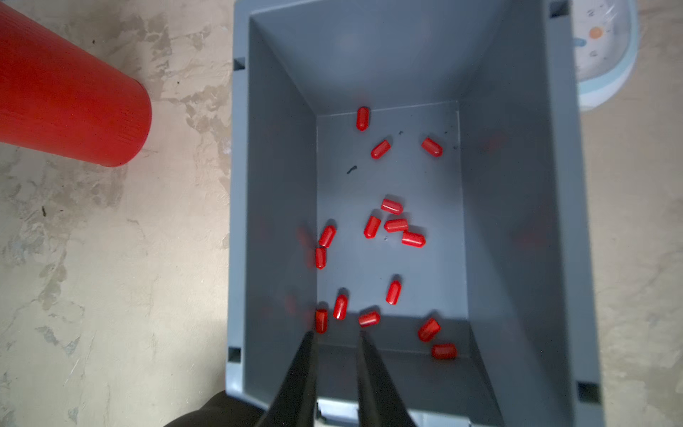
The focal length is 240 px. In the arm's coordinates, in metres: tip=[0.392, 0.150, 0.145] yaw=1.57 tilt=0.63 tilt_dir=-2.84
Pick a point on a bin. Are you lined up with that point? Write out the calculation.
Bin: at (280, 185)
Going straight down, the gripper lands at: (368, 290)
Error right in the image ≈ -0.051 m
Error up in the image ≈ 0.075 m
Image right, in the arm's axes = (cos(yaw), sin(yaw)) = (cos(1.57), sin(1.57)) = (0.001, 1.000)
Image up, in the arm's axes = (-sin(yaw), cos(yaw)) = (-1.000, 0.001)
Move = error right · image right + error up · image up = -0.051 · (0.001, 1.000) + 0.075 · (-1.000, 0.001) = (-0.075, -0.051) m
Target = tip + move = (0.392, 0.150) + (-0.075, -0.051) = (0.317, 0.099) m
Distance to move = √((-0.075)² + (-0.051)²) = 0.091 m
Lined up (within 0.02 m)? 0.091 ≥ 0.02, so no
